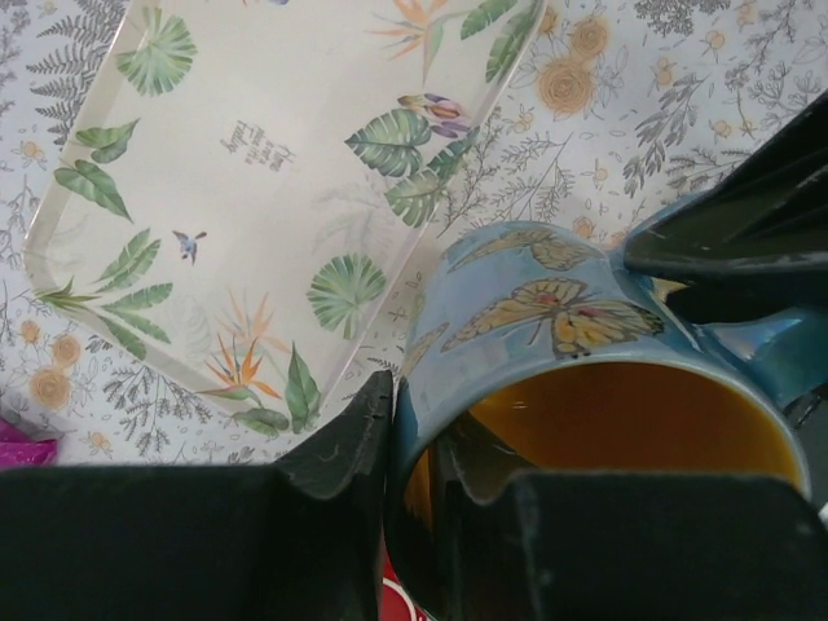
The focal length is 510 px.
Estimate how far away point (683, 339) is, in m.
0.098
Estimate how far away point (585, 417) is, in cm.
17.5
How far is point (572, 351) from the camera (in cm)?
8.9
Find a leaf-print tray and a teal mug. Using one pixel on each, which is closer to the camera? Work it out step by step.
Leaf-print tray: pixel (263, 155), depth ≈ 42.7 cm
Teal mug: pixel (562, 348), depth ≈ 9.0 cm
Comparison: 9.0 < 42.7
Closer: teal mug
